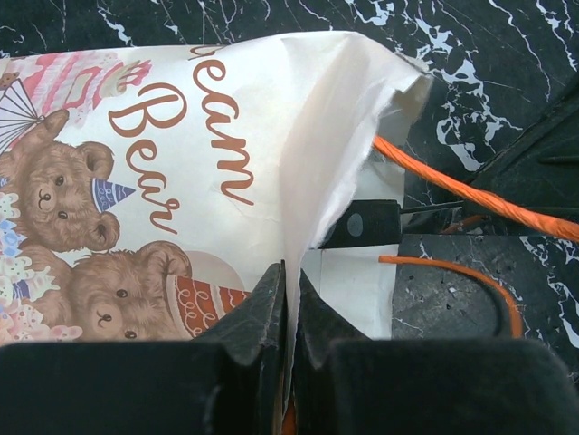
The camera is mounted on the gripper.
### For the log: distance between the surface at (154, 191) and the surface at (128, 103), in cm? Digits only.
3.6

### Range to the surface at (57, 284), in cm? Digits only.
16.6

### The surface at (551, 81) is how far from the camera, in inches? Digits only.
12.4

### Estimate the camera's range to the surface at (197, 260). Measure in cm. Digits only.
15.1

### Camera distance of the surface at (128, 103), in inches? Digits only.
6.0

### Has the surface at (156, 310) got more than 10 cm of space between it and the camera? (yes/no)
yes

